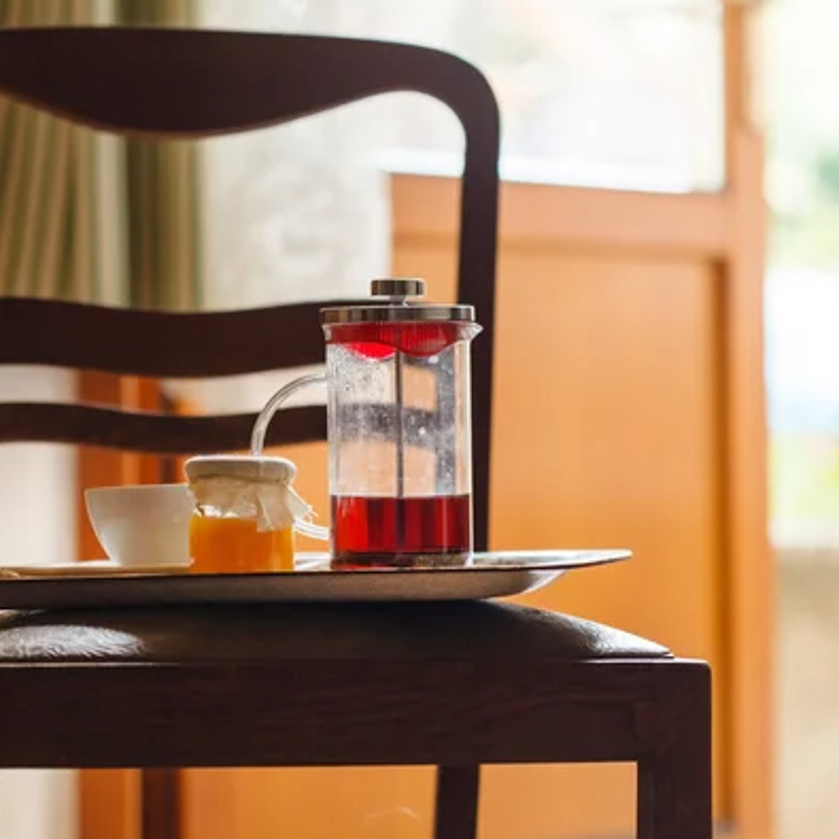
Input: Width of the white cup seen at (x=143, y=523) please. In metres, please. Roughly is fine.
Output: 0.06 m
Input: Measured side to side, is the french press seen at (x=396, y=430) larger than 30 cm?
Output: No.
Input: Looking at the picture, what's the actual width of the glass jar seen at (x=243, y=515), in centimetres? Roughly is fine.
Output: That'd be about 7 cm.
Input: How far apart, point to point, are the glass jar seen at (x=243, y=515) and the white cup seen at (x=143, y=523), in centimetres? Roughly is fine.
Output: Around 13 cm.
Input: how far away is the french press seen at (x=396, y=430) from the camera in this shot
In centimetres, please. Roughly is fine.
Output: Estimated at 171 cm.
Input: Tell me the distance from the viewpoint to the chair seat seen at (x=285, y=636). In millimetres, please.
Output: Close to 1559 mm.
